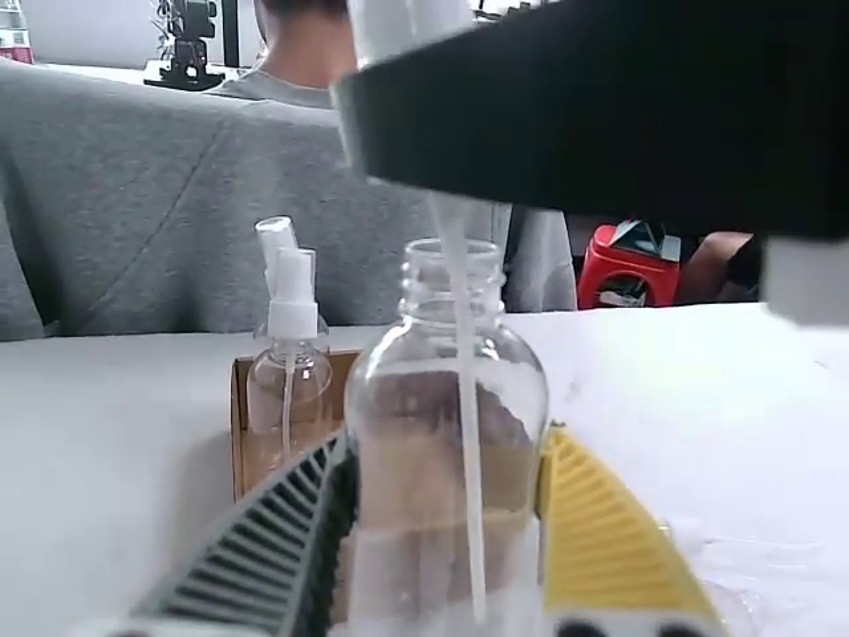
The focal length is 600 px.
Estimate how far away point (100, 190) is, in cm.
43.1
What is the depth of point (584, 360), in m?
0.51
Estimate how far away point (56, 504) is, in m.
0.32
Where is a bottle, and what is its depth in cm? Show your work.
Pixel: (411, 587)
Edges: (350, 437), (541, 437)
Span in pixels = 541 - 350 = 191 px
Real span ≈ 3.7 cm
Distance from the camera = focal length · real span / span in pixels = 600 · 3.7 / 191 = 11.6 cm
